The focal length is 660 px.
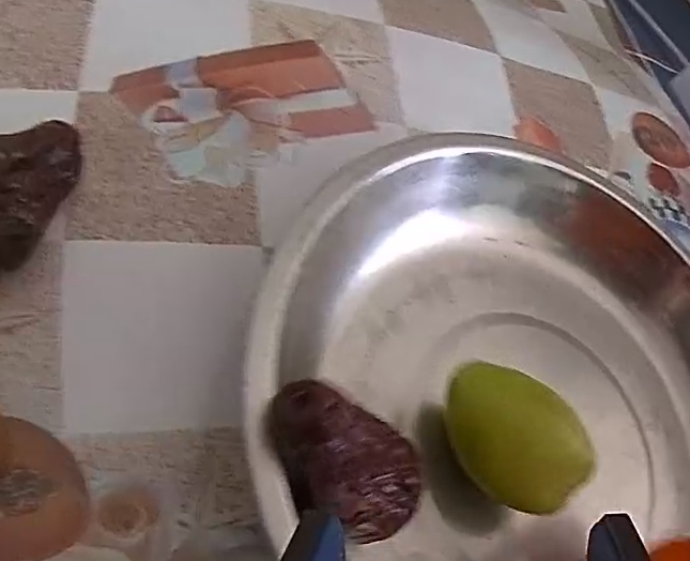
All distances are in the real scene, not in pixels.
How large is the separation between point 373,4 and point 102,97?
14.7 centimetres

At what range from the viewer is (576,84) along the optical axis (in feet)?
1.129

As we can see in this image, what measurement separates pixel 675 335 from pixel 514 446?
135 millimetres

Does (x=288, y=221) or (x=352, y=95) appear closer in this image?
(x=288, y=221)

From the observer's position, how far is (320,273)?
0.199m

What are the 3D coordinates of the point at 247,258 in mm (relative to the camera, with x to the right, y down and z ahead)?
(-33, -8, 218)

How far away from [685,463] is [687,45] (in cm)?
42.3

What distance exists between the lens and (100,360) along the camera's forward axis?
0.181 metres

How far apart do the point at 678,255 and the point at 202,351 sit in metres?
0.208

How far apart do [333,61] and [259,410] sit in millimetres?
172

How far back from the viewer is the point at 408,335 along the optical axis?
22.7cm

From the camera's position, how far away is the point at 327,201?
0.651 ft

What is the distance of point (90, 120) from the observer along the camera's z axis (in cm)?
21.7

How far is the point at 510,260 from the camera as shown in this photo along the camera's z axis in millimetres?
264

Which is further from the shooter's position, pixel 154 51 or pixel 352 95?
pixel 352 95

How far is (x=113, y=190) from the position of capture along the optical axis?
21.0 centimetres

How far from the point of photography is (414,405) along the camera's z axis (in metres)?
0.215

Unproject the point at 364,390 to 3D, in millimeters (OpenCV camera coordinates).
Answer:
(6, 35, 209)

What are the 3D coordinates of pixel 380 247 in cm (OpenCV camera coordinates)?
(1.2, -1.1, 22.9)

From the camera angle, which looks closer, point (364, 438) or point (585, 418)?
point (364, 438)

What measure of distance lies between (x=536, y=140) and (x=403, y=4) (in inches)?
3.87

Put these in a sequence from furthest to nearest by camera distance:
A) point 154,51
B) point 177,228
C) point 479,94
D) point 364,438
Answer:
1. point 479,94
2. point 154,51
3. point 177,228
4. point 364,438

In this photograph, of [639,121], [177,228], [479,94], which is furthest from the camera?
[639,121]
